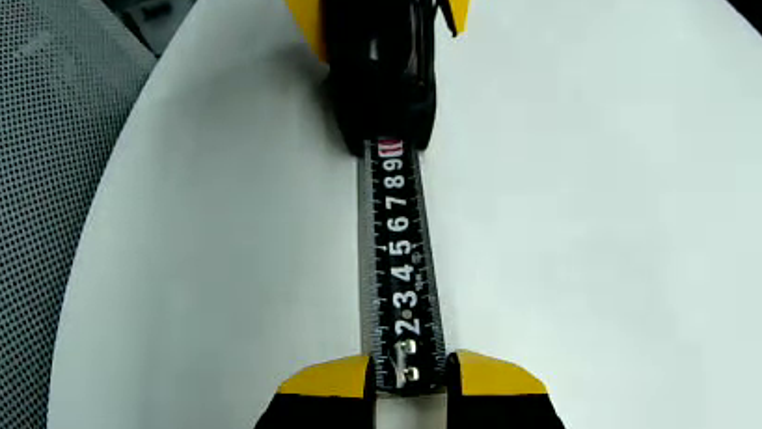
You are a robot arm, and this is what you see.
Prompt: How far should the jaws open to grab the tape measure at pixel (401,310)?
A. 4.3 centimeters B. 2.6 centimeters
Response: B.

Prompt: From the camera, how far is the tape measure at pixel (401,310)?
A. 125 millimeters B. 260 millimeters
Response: A.

